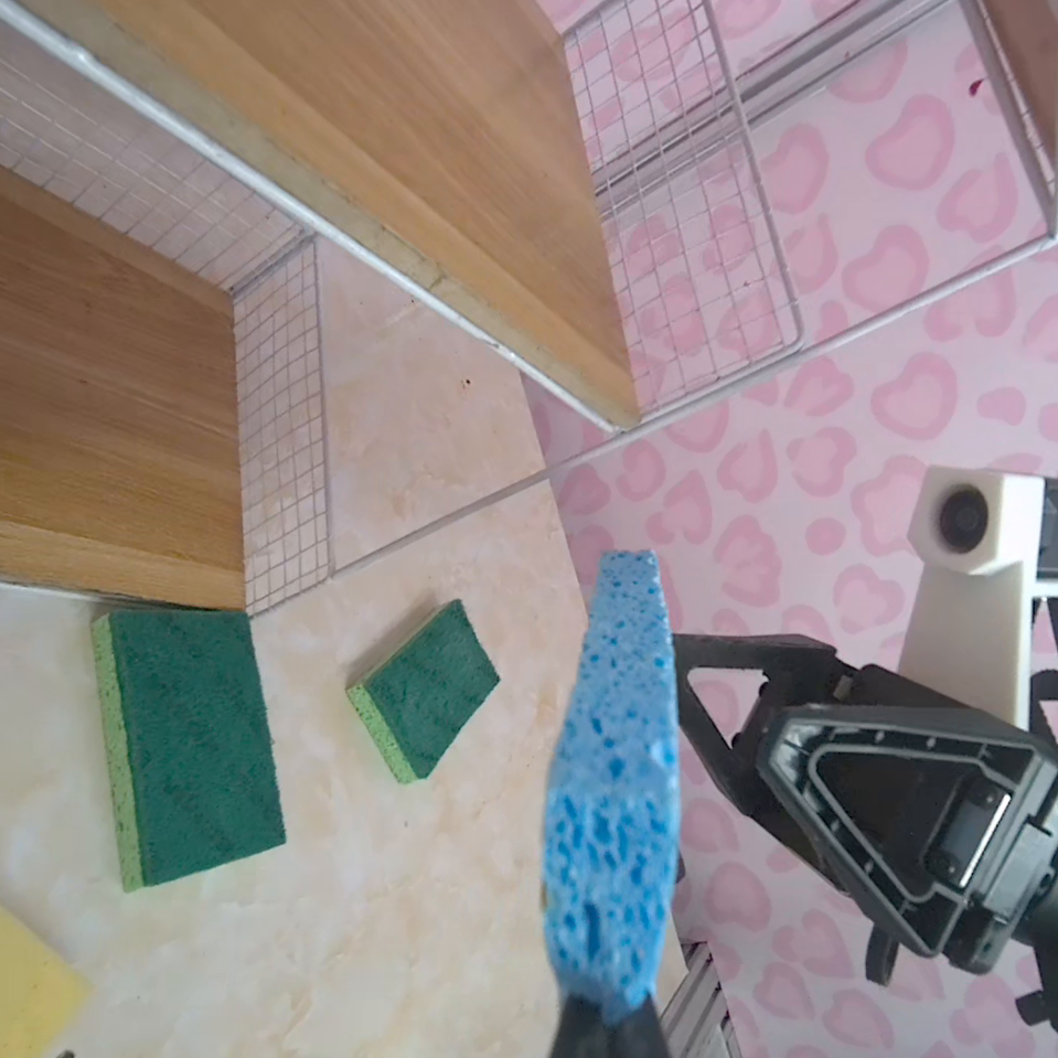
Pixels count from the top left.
is the green sponge @ (414, 701) thinner than 3.2 cm across
(Y/N)
N

Please tell me whether the speckled blue sponge @ (612, 815) or the green sponge @ (414, 701) is farther from the camera.
the green sponge

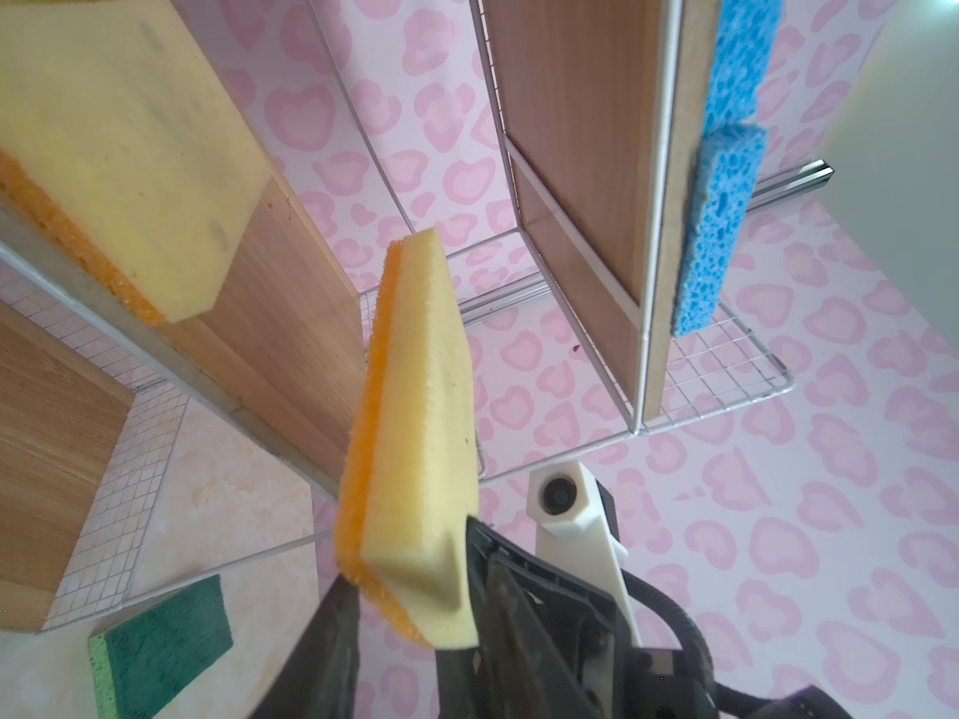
Please tell me whether the green sponge @ (153, 652) or the speckled blue sponge @ (733, 148) is farther from the camera.
the green sponge

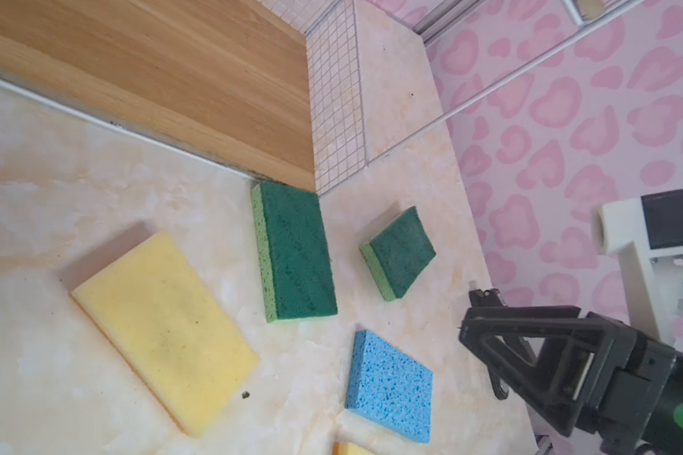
Please tell me whether the yellow sponge @ (148, 301) or the blue sponge @ (391, 381) is farther from the camera.
the blue sponge

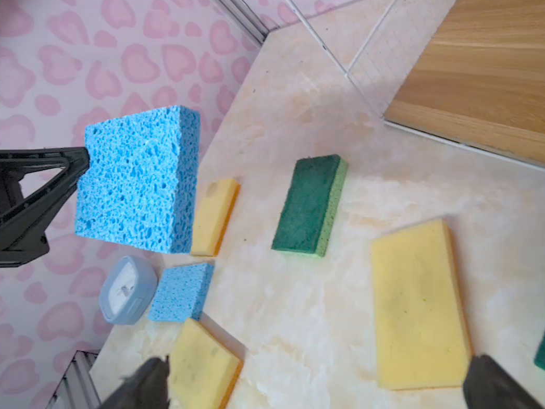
Please tell me whether the yellow sponge @ (424, 346) or the blue sponge @ (139, 181) is farther from the camera.
the yellow sponge

